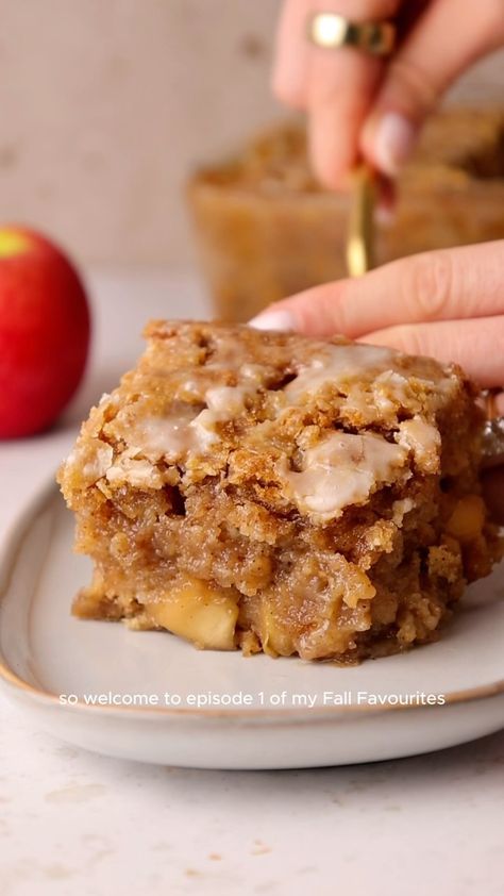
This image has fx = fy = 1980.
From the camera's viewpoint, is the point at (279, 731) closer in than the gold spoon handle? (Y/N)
Y

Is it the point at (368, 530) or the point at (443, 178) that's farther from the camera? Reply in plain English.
Of the point at (368, 530) and the point at (443, 178), the more distant from the viewpoint is the point at (443, 178).

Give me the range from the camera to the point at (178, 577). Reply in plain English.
In camera coordinates, the point at (178, 577) has a depth of 13.0 inches.

